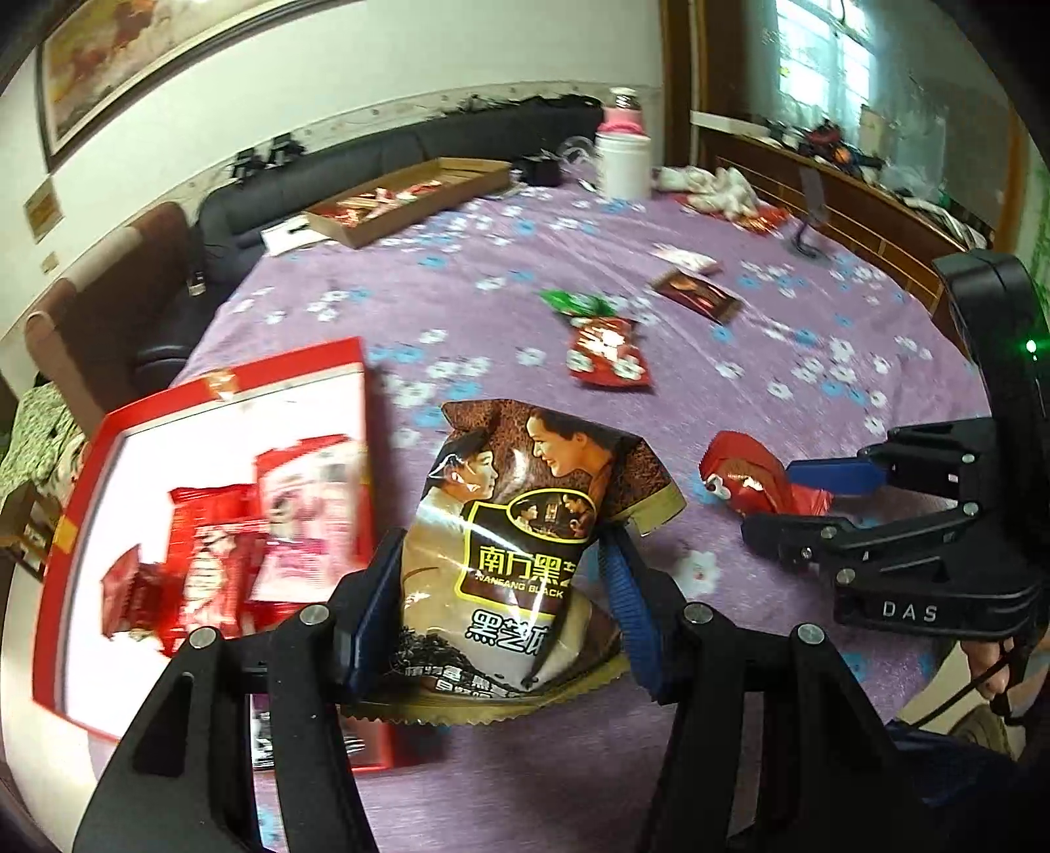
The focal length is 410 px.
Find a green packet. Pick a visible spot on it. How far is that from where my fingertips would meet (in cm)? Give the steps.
Where the fingertips would meet: pixel (504, 535), depth ≈ 13.1 cm
Green packet: pixel (575, 304), depth ≈ 28.1 cm
Forward = object depth − fingertip depth = 28.1 − 13.1 = 15.0 cm
Right of the fingertips ≈ 5.1 cm
Down from the fingertips ≈ -12.6 cm
Straight-line distance = √(forward² + right² + down²) = √(15.0² + 5.1² + (-12.6)²) = 20.2 cm
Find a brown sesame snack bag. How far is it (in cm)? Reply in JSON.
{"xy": [519, 545], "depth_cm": 8.7}
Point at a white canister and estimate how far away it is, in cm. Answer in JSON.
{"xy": [622, 165], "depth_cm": 48.1}
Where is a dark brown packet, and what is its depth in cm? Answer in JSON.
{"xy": [699, 297], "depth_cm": 30.5}
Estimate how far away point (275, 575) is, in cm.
14.2
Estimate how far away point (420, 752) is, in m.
0.117
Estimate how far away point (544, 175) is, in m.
0.586
